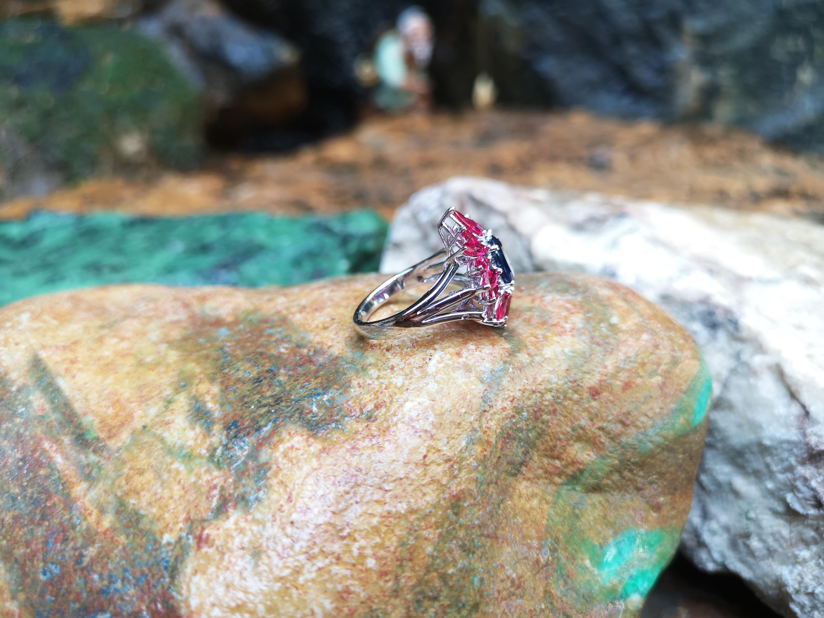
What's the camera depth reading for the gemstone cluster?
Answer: About 0.130 meters
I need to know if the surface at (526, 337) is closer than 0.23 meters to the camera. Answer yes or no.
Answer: Yes
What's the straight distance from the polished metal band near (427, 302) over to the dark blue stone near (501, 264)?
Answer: About 0.014 meters
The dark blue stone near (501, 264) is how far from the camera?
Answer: About 0.129 meters
